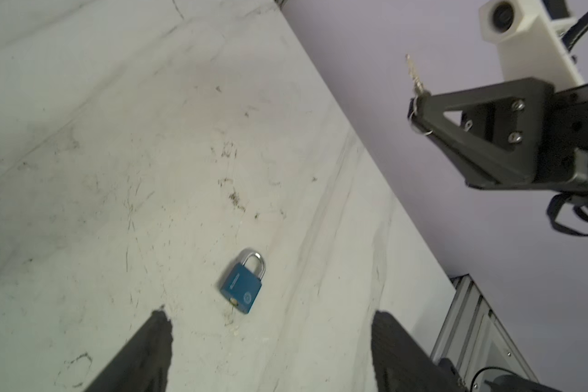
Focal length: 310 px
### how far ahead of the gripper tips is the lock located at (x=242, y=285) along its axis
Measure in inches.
Looking down the gripper's axis, the fingertips are behind the lock located at (x=242, y=285) by 7.0 inches.

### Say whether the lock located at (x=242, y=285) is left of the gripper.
Yes

